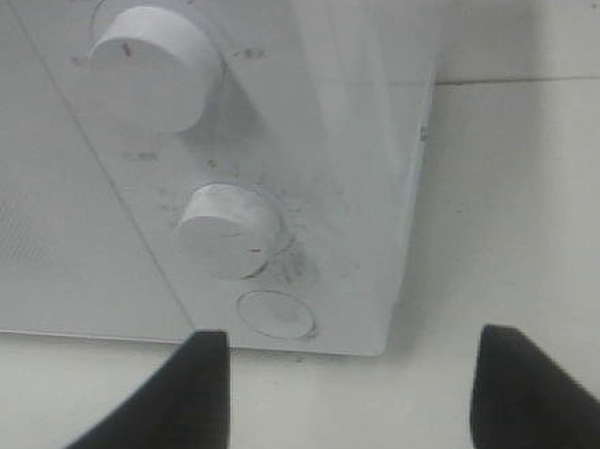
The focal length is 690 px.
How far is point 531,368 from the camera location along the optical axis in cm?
9.9

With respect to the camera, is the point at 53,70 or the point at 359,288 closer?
the point at 53,70

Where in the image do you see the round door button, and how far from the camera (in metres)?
(277, 313), 0.312 metres

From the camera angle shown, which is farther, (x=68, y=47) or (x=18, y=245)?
(x=18, y=245)

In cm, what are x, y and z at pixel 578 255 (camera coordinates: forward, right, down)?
(36.1, 14.9, 1.7)

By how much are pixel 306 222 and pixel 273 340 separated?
0.088 meters

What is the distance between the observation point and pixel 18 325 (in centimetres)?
37.7

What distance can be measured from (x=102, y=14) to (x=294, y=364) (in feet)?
0.649

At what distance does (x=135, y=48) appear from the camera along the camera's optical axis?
0.204 metres

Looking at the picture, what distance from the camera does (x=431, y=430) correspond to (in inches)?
12.12

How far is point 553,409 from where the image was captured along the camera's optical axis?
8.8 cm

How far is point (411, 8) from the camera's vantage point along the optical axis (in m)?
0.381

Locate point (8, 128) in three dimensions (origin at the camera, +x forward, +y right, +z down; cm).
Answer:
(26.6, -10.8, -3.6)

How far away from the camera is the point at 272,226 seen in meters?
0.260

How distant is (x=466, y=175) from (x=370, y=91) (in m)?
0.160

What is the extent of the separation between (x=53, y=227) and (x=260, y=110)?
4.95 inches

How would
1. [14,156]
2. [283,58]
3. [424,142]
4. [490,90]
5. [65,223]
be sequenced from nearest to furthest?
[283,58], [14,156], [65,223], [424,142], [490,90]

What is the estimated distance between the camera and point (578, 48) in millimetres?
492
